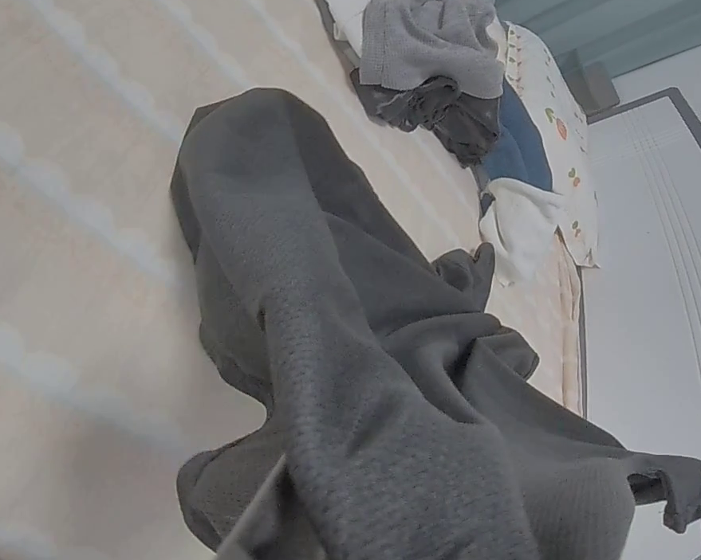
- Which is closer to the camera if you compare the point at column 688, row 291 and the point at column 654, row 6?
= point at column 688, row 291
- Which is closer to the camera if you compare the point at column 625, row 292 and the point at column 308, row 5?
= point at column 308, row 5
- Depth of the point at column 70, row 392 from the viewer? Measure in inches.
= 6.7
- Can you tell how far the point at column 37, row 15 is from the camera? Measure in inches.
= 6.5
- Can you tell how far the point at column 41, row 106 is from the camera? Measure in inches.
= 6.7
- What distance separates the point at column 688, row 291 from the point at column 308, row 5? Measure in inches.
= 34.2
